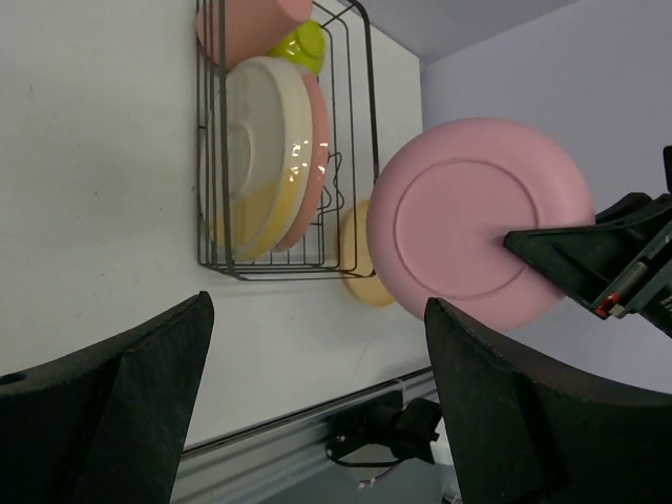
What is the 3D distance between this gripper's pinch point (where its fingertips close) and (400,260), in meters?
0.229

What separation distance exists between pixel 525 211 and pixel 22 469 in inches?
13.38

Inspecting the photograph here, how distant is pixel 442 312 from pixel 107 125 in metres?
0.448

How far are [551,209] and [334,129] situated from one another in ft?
1.517

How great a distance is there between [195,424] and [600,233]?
1.544 feet

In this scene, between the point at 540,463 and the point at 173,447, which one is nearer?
the point at 540,463

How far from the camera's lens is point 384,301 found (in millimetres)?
761

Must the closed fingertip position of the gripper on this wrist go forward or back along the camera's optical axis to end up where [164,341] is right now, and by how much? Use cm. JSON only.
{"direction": "back", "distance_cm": 4.2}

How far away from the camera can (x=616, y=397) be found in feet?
0.198

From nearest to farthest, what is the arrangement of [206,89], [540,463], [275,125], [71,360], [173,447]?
[540,463] < [71,360] < [173,447] < [275,125] < [206,89]

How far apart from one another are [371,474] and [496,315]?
0.512 metres

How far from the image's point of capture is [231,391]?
53.5 cm

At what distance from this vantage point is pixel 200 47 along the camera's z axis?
1.726ft

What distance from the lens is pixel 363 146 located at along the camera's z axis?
0.771m

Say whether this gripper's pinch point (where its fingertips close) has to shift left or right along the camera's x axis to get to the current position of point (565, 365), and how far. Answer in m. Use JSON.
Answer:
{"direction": "right", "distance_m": 0.054}

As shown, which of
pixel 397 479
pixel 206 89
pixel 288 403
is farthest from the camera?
pixel 397 479

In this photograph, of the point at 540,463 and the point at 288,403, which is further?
the point at 288,403

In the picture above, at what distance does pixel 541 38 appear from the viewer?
0.807 m

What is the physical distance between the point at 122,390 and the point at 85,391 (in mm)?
13

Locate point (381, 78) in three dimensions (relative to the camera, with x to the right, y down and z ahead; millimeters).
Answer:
(95, -357, 827)

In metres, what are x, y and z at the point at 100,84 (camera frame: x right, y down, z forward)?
(-0.252, -0.183, 0.437)

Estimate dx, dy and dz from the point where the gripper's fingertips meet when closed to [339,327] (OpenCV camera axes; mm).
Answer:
(15, 104, 544)

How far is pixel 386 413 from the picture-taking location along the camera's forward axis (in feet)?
2.255

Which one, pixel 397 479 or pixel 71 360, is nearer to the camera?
pixel 71 360

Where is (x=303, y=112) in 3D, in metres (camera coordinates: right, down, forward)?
(-0.028, -0.128, 0.370)

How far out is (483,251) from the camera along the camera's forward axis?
1.123 ft

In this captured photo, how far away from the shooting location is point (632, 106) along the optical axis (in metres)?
0.706
